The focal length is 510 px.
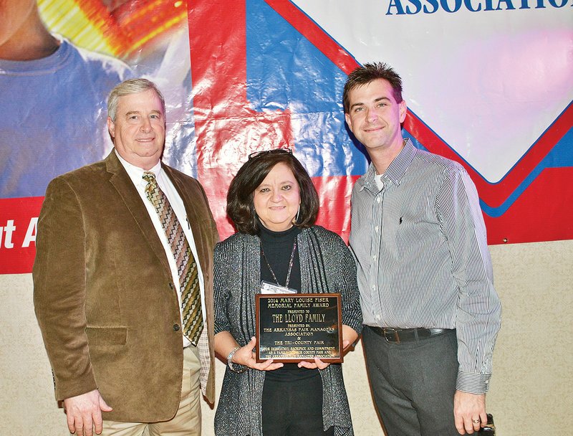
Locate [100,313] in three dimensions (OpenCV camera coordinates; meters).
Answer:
(-0.76, 0.39, 2.09)

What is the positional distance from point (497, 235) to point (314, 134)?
1236 mm

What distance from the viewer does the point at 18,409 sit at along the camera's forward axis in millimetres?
3053

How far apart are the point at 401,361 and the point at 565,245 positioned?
64.2 inches

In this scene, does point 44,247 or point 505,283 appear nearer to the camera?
point 44,247

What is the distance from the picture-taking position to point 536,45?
2.99 m

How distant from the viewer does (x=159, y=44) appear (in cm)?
286

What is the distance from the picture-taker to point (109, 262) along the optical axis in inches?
82.4

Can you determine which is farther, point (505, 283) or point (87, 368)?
point (505, 283)

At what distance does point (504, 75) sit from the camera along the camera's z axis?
9.75 feet

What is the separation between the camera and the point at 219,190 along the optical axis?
297 centimetres

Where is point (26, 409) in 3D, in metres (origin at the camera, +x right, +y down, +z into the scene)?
(-1.56, 1.15, 3.05)

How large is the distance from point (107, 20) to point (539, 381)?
11.0ft

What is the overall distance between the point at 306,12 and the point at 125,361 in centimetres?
208

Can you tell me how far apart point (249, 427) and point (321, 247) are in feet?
2.57

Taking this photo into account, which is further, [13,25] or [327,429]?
[13,25]

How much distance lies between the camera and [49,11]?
9.28ft

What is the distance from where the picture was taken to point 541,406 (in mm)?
3174

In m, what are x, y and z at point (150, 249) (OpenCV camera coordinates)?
(-0.57, 0.13, 2.14)

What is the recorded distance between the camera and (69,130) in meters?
2.87

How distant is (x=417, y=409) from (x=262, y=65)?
6.45 feet
